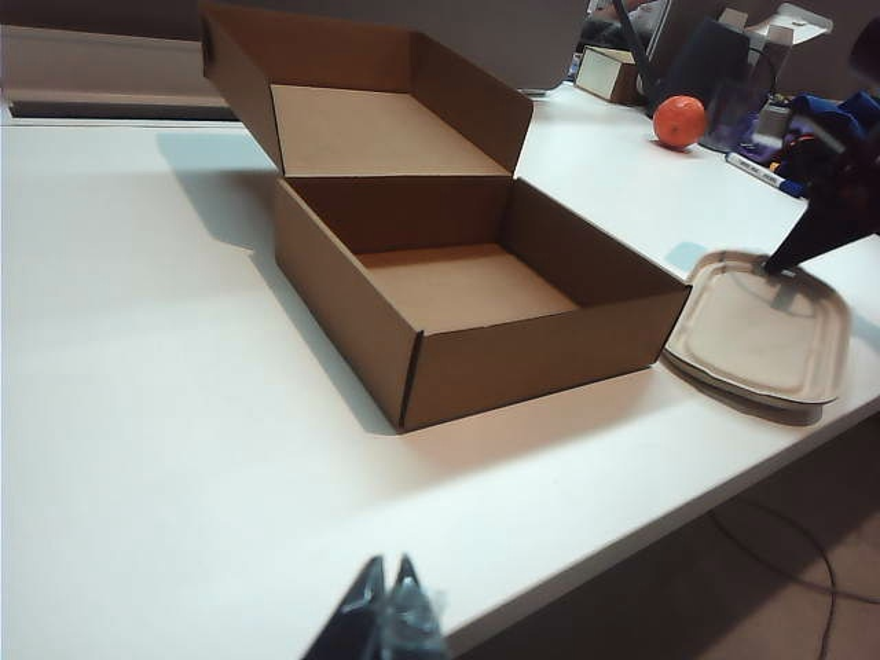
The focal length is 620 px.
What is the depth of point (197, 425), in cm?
30.3
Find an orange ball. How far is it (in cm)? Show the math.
Pixel: (679, 121)
Edge pixels: (679, 95), (679, 151)
Size in the image = 151 - 95 = 56 px
Actual size ≈ 8.3 cm
Depth = focal length · actual size / size in the image = 620 · 8.3 / 56 = 91.9 cm
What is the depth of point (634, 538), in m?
0.31
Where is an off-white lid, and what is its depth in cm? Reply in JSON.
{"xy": [761, 327], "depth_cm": 49.8}
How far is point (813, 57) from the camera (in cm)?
127.0
